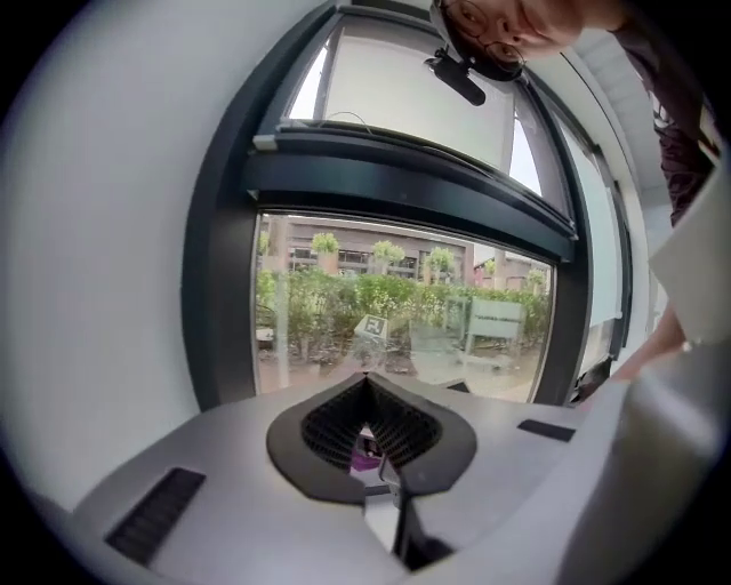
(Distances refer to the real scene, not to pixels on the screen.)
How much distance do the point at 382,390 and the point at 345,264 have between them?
27.7 cm

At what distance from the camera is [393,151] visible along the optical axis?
0.685 ft

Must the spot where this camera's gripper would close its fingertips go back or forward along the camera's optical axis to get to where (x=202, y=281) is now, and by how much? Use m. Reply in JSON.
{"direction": "forward", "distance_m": 0.043}

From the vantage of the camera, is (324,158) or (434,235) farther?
(434,235)

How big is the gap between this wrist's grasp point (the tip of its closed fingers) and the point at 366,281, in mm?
247

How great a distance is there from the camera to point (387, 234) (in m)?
0.336

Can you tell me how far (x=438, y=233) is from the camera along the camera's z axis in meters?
0.330

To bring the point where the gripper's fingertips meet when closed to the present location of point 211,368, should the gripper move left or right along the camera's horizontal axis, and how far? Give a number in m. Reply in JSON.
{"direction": "left", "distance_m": 0.194}

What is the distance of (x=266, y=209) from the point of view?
266 mm

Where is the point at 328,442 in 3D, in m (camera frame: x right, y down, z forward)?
(-0.017, 0.075, 0.067)

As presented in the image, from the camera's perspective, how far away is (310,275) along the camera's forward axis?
329 mm

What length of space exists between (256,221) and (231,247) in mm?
86

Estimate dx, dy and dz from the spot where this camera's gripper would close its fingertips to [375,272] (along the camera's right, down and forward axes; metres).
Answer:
(0.015, -0.090, 0.238)

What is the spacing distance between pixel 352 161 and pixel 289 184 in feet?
0.316

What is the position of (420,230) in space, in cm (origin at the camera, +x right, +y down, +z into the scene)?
(11.5, -12.2, 33.0)

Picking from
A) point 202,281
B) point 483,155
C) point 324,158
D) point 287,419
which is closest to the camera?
point 287,419

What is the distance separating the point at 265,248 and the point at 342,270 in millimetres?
155

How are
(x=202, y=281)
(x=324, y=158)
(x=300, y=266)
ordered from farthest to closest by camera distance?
(x=300, y=266) > (x=324, y=158) > (x=202, y=281)

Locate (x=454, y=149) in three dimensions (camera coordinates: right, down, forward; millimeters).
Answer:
(156, -245, 229)

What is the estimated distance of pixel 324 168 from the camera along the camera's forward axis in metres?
0.213

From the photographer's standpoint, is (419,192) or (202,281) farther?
(419,192)

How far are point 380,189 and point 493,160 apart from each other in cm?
71.3

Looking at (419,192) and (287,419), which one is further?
(419,192)

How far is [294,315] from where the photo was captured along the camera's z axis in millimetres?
329

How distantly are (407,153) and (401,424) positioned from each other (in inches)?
12.02

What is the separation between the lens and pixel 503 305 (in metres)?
0.404

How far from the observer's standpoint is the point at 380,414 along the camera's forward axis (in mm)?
85
